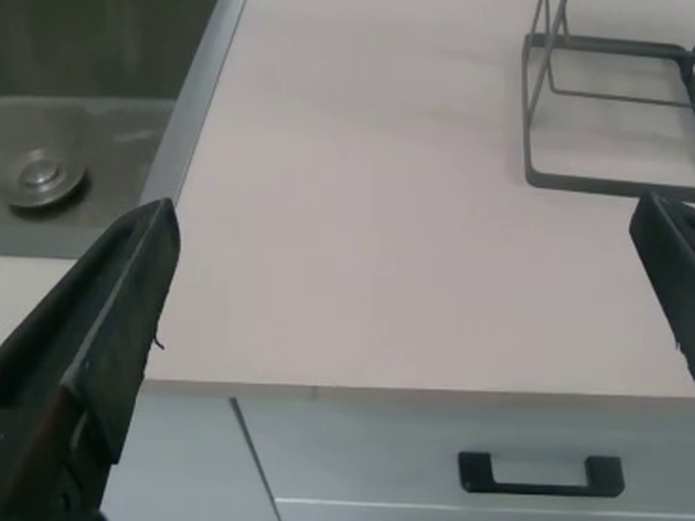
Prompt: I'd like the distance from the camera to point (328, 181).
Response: ~14.2in

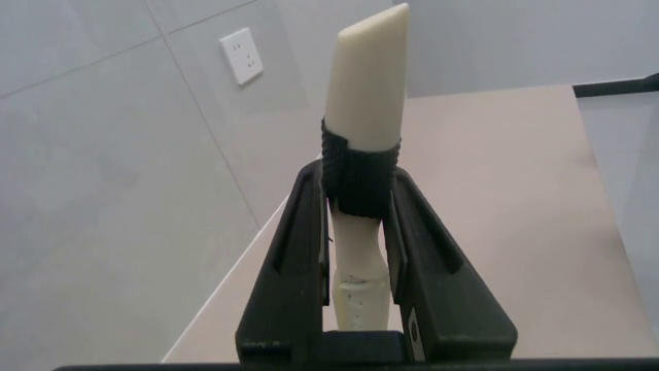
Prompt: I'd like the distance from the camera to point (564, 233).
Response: ~19.3in

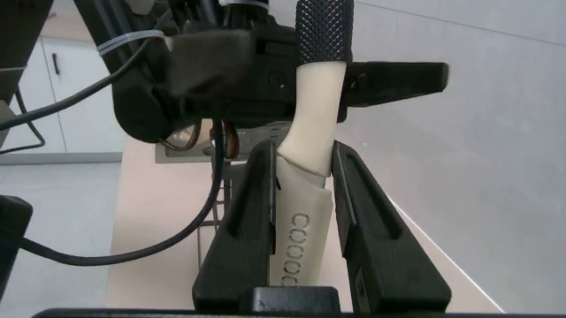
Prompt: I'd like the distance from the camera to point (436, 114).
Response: ~21.9in

